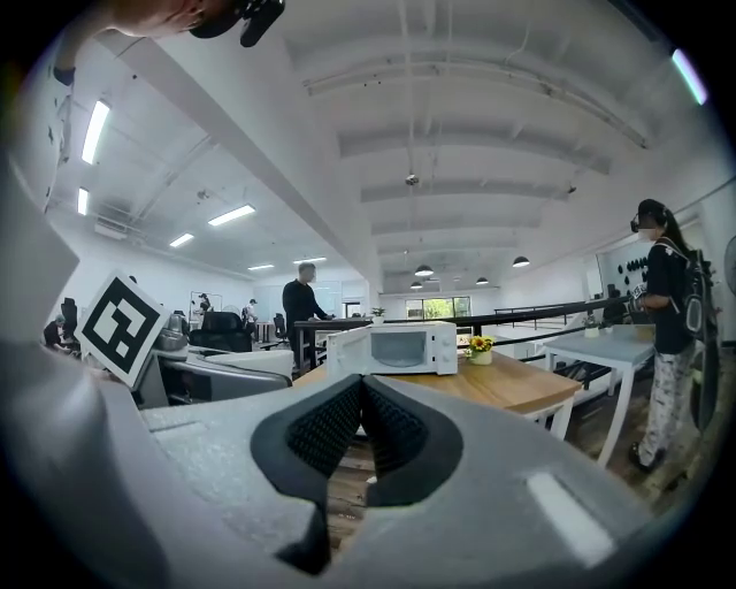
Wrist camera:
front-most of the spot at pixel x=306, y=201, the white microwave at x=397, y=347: The white microwave at x=397, y=347.
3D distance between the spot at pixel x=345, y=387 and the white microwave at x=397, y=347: 1.0 m.
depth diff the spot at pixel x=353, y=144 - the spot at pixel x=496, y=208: -1.5 m.
